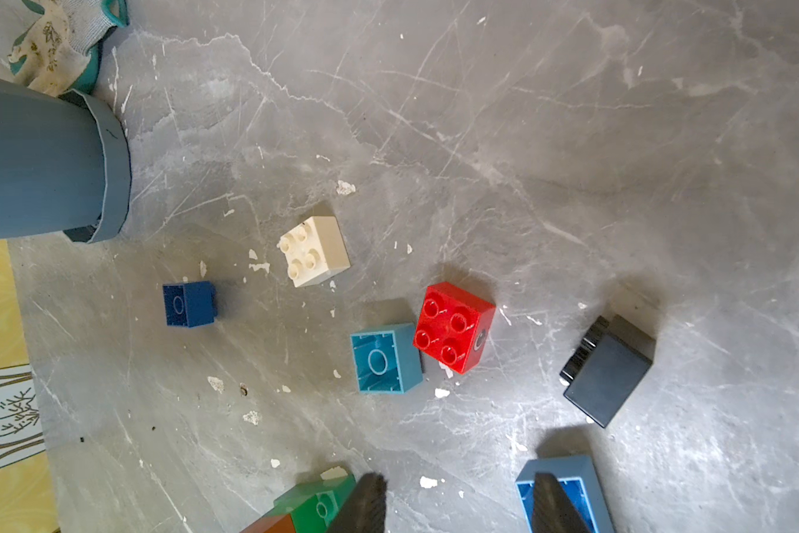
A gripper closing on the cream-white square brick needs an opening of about 3.6 centimeters.
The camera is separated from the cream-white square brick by 23.7 centimeters.
